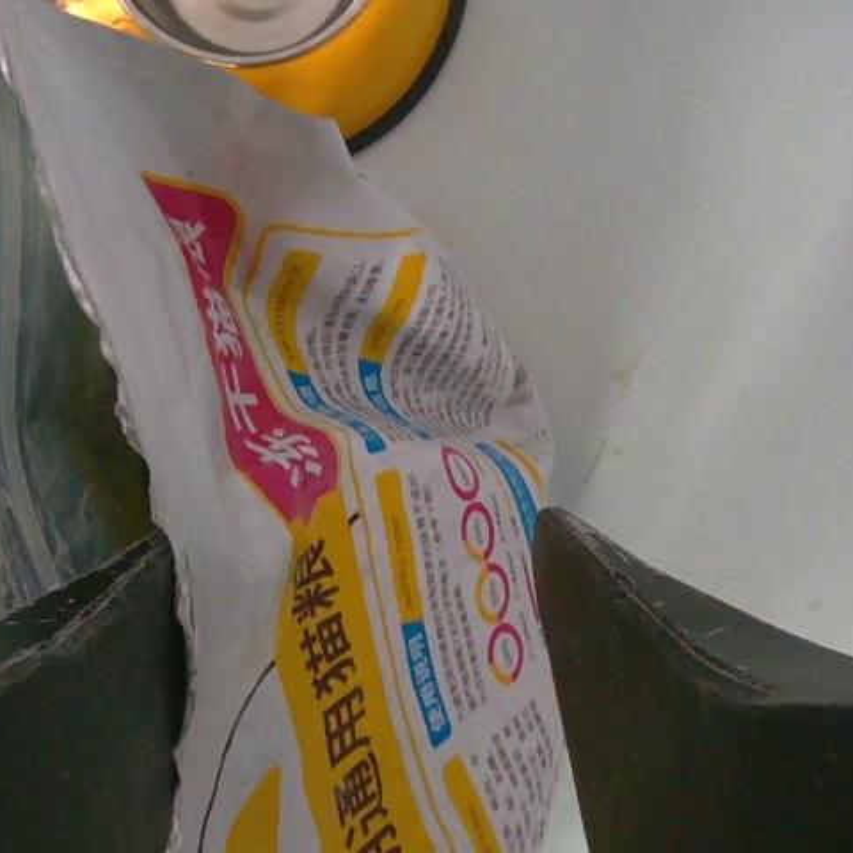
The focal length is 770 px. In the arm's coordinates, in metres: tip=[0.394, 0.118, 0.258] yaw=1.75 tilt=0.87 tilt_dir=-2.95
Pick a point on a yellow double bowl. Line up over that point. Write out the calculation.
Yellow double bowl: pixel (349, 80)
Going straight down, the gripper lands at: (375, 497)
Offset right in the image ≈ -0.015 m
Offset up in the image ≈ 0.180 m
Image right, in the arm's axes = (cos(yaw), sin(yaw)) = (cos(1.75), sin(1.75)) = (-0.178, 0.984)
Image up, in the arm's axes = (-sin(yaw), cos(yaw)) = (-0.984, -0.178)
Move = offset right · image right + offset up · image up = -0.015 · (-0.178, 0.984) + 0.180 · (-0.984, -0.178) = (-0.174, -0.047) m
Target = tip + move = (0.394, 0.118) + (-0.174, -0.047) = (0.220, 0.071) m
Length of the move = √((-0.174)² + (-0.047)²) = 0.180 m
Lined up before the move (within 0.02 m)? 0.180 ≥ 0.02, so no
